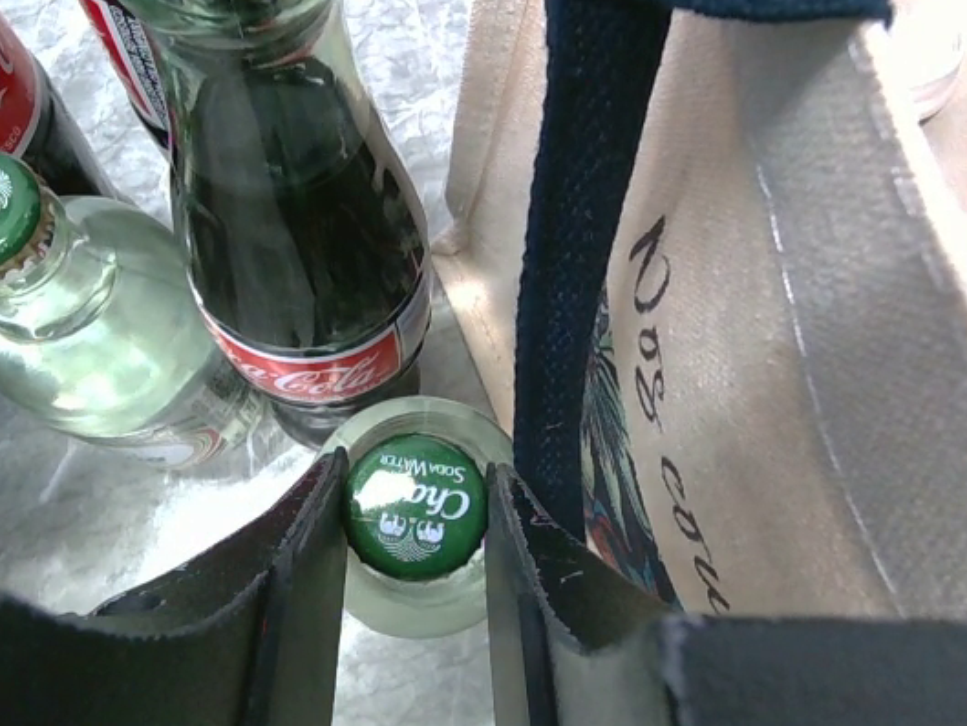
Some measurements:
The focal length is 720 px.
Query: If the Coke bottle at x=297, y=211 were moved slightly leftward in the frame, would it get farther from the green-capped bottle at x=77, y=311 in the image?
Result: No
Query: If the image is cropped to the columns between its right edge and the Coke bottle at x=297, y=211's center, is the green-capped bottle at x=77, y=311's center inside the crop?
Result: No
